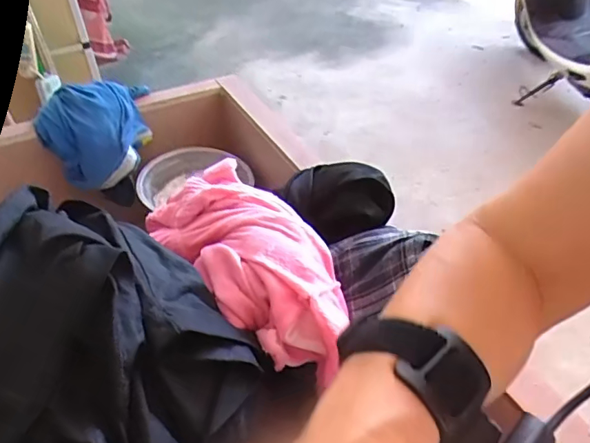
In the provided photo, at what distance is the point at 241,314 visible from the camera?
364 mm

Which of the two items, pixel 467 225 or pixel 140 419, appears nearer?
pixel 467 225

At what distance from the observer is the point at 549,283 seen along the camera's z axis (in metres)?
0.25

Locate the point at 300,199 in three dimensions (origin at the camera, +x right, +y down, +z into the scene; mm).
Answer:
(6, -22, 490)

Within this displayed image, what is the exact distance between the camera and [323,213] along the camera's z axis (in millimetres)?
486

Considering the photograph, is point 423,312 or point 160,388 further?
point 160,388

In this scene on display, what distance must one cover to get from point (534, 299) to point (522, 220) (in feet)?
0.14

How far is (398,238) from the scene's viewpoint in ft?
1.42

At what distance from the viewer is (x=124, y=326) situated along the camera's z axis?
30.2cm

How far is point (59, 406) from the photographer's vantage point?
0.26 m

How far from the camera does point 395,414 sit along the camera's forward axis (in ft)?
0.59

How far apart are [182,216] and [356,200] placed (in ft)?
0.53

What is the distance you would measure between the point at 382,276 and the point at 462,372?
213 millimetres

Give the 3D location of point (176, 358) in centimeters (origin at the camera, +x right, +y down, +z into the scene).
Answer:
(-7.2, 8.3, 30.7)

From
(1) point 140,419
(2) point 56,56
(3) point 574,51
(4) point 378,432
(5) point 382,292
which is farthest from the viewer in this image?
(3) point 574,51

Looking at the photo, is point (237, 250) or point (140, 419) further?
point (237, 250)

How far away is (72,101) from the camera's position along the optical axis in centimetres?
69.3

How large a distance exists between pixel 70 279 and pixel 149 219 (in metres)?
0.17

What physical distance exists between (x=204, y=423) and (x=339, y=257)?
0.19m

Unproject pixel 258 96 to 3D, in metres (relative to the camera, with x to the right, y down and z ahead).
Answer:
(-0.184, -0.621, 2.519)

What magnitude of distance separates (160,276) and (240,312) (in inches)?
2.48

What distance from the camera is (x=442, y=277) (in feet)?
0.77

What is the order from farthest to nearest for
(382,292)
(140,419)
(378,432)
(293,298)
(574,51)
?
(574,51) > (382,292) > (293,298) > (140,419) > (378,432)
